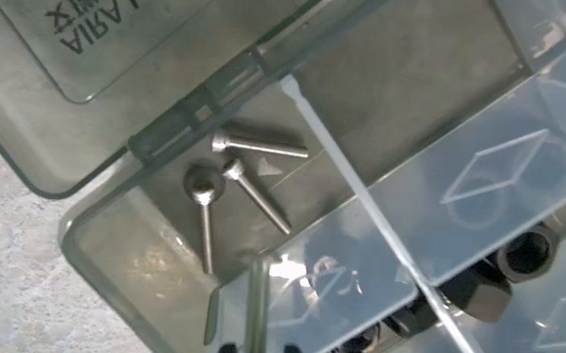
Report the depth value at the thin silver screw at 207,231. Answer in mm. 167 millimetres
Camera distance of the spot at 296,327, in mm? 143 millimetres
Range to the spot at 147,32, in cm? 13.8 centimetres
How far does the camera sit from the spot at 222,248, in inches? 6.7 inches
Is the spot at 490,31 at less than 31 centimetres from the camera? yes
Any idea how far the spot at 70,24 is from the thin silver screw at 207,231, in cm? 8.4 centimetres
